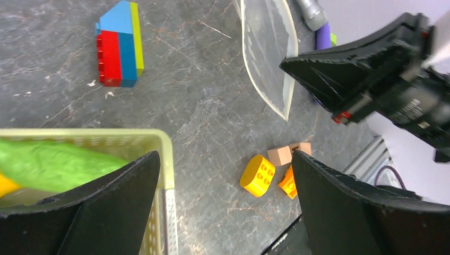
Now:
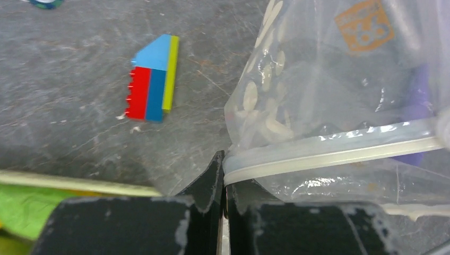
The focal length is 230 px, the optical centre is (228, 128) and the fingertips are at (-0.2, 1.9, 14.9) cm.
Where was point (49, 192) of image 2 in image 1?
[54, 144]
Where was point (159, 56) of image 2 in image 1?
[123, 20]
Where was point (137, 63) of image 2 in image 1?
[102, 28]
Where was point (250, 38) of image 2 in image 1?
[195, 8]
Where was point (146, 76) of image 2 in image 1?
[114, 40]
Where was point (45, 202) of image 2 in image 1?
[54, 150]
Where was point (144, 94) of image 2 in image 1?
[116, 56]
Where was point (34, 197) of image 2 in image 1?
[41, 147]
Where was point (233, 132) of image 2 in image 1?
[199, 88]
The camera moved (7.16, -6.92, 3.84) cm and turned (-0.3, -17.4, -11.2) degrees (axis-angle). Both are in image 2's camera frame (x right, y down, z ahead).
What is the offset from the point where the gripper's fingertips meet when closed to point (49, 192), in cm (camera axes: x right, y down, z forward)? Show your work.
Same point in image 1: (54, 144)
Lens distortion: small
Without the rotation = (54, 144) rotated by (0.3, 17.4, 11.2) degrees = (146, 118)
Parallax in x = 146 - 49 = 97 px
Pixels from centre = 146 - 228 = -82 px
Depth = (focal length * move right - pixels from centre * move ahead) / parallax = (230 * 7.16 - (-82) * 3.84) / 97 = (1646.8 - (-314.88)) / 97 = 1961.68 / 97 = 20.2 cm
Right of the camera: about -16.0 cm
Down from the camera: about 5.7 cm
Offset = (right, down, depth) - fingertips = (-16.0, 5.7, 20.2) - (-0.2, 1.9, 14.9) = (-15.8, 3.8, 5.3) cm
If I closed now, would that point be between the fingertips? no
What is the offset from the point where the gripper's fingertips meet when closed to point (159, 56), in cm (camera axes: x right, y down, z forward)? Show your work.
Same point in image 1: (123, 20)
Lens distortion: small
Without the rotation = (123, 20) rotated by (0.3, 17.4, 11.2) degrees = (219, 16)
Parallax in x = 219 - 159 = 60 px
Pixels from centre = 219 - 228 = -9 px
Depth = (focal length * move right - pixels from centre * move ahead) / parallax = (230 * 7.16 - (-9) * 3.84) / 60 = (1646.8 - (-34.56)) / 60 = 1681.36 / 60 = 28.0 cm
Right of the camera = (x - centre x) * depth / focal length = (159 - 228) * 28.0 / 230 = -8.4 cm
Down from the camera = (y - centre y) * depth / focal length = (56 - 128) * 28.0 / 230 = -8.8 cm
Offset = (right, down, depth) - fingertips = (-8.4, -8.8, 28.0) - (-0.2, 1.9, 14.9) = (-8.2, -10.7, 13.1) cm
If I closed now, would that point be between the fingertips? no
